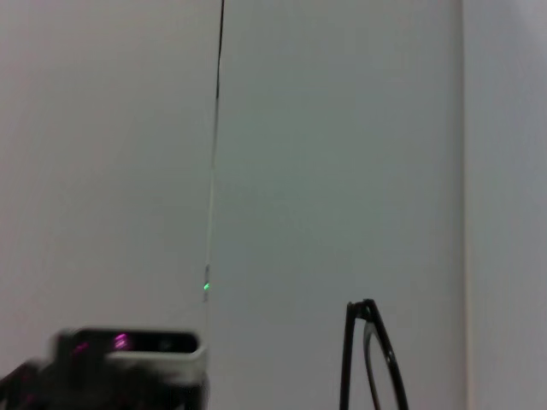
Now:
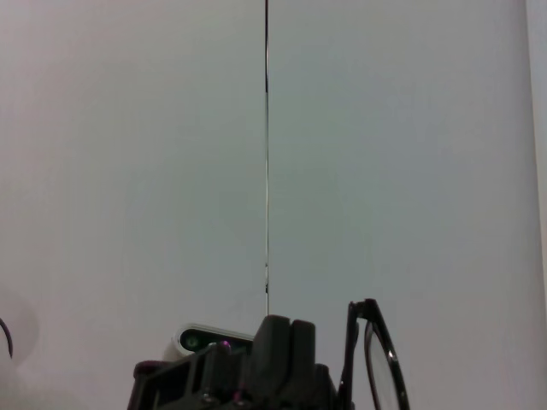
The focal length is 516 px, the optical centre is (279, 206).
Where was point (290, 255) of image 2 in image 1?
[231, 260]
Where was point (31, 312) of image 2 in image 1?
out of view
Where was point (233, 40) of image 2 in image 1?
[187, 46]
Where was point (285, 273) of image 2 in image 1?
[224, 278]
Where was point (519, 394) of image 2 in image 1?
out of view
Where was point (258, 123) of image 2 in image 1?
[207, 129]
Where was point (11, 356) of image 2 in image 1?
out of view
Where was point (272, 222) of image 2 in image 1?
[215, 227]
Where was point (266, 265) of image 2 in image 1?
[206, 269]
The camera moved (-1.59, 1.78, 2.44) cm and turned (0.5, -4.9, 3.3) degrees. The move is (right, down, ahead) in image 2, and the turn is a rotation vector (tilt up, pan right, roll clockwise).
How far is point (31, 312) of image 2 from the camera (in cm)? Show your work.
Match in image 1: out of view, so can't triangulate
Depth ≈ 68.8 cm
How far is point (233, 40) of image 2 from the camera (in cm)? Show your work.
Match in image 1: (187, 46)
Lens distortion: small
With the camera's turn undone = (187, 46) rotated by (-0.5, 4.9, -3.3) degrees = (223, 57)
Shift in y = 57 - 40 = 17 px
Pixels from centre = 57 - 206 = -149 px
Depth = (focal length · move down - pixels from centre · move ahead) / shift = (516 · 1.78 - (-149) · 2.44) / 17 = (918.48 - (-363.56)) / 17 = 1282.04 / 17 = 75.4 cm
